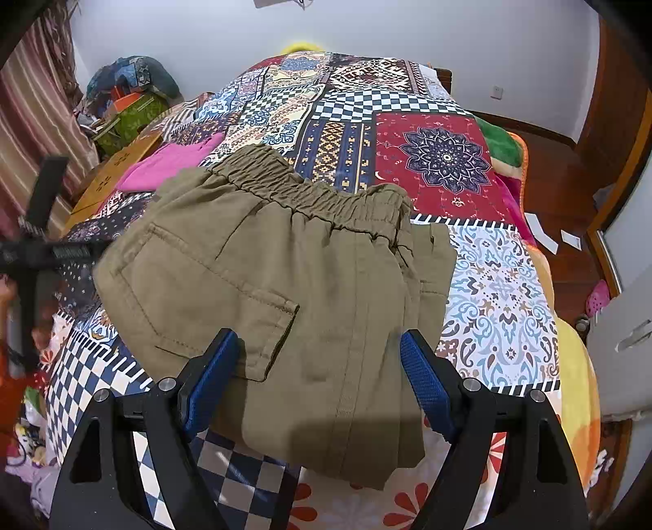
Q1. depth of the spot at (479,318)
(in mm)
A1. 143 mm

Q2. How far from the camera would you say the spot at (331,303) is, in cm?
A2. 12.6 cm

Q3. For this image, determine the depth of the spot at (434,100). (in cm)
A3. 30.8 cm

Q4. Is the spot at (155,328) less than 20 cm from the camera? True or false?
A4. true

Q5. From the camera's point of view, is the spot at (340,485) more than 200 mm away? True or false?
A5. false

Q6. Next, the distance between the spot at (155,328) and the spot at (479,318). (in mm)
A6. 201 mm

